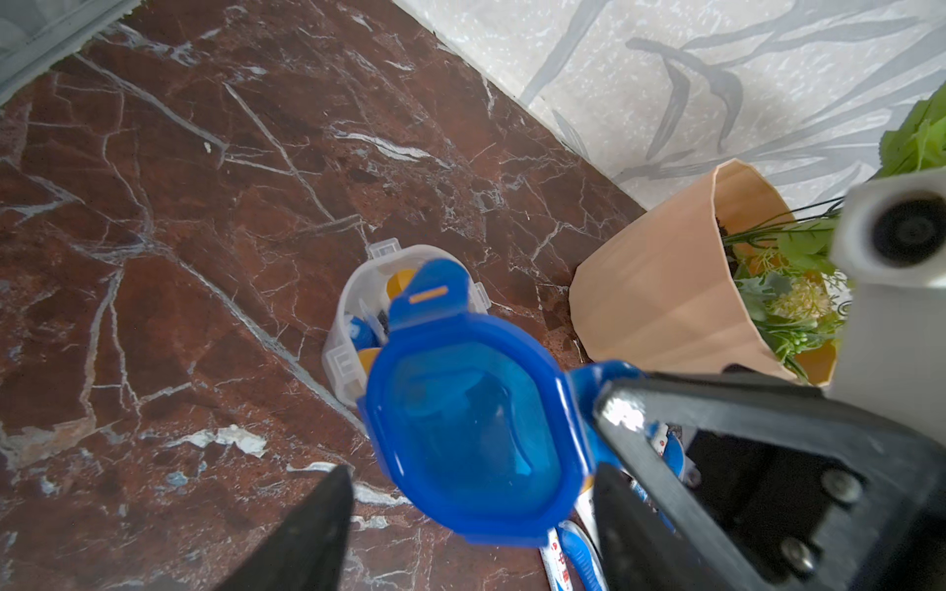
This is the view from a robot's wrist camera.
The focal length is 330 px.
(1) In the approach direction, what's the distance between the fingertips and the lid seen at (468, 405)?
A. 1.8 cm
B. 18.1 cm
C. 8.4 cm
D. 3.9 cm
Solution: A.
